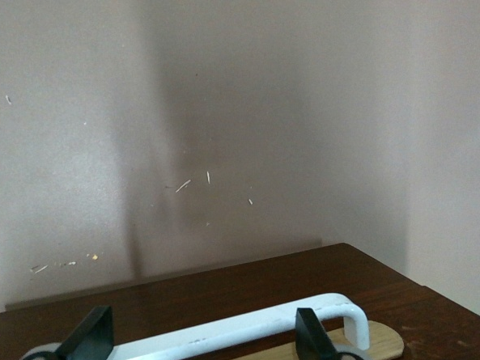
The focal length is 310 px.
(1) Find the depth of the white handle at 229,334. Round it. Reply in plain English.
Solution: Somewhere near 6 in.
(2) Test item: indicate whether the white handle at 229,334 is located left or right of the gripper. Reply in plain English.
Solution: It's right for the white handle at 229,334.
